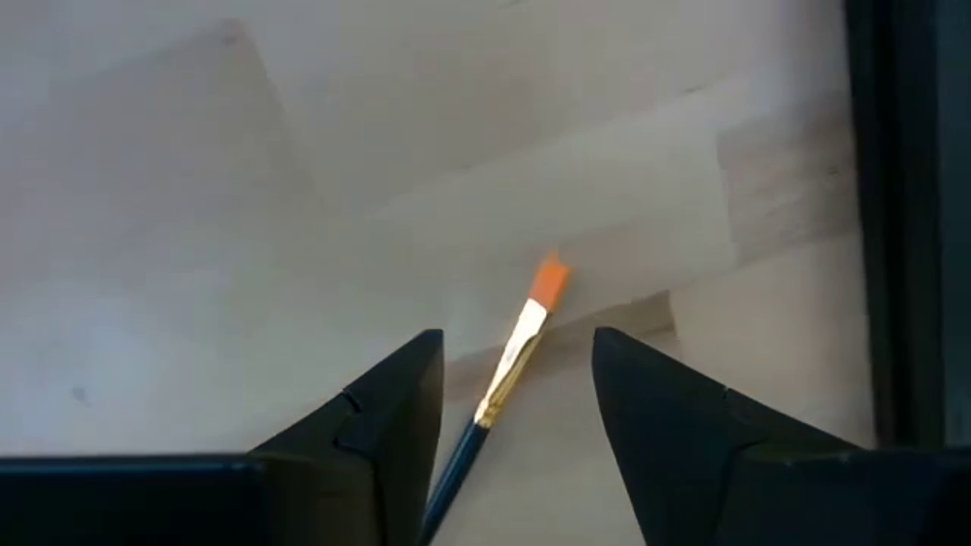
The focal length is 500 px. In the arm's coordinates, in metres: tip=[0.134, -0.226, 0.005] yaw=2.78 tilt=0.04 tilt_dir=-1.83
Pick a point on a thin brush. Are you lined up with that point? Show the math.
Thin brush: pixel (509, 369)
Where the gripper would land: (525, 324)
Offset right in the picture: about -0.004 m
Offset up in the picture: about -0.012 m
Picture right, in the arm's axes = (cos(yaw), sin(yaw)) = (cos(2.78), sin(2.78)) = (-0.935, 0.354)
Picture up, in the arm's axes = (-sin(yaw), cos(yaw)) = (-0.354, -0.935)
Move = offset right * picture right + offset up * picture up = -0.004 * (-0.935, 0.354) + (-0.012) * (-0.354, -0.935) = (0.008, 0.010) m
Goal = tip + move = (0.134, -0.226) + (0.008, 0.010) = (0.142, -0.216) m
Distance to move = sqrt(0.008^2 + 0.010^2) = 0.013 m
Lined up (within 0.02 m)? 0.013 < 0.02, so yes
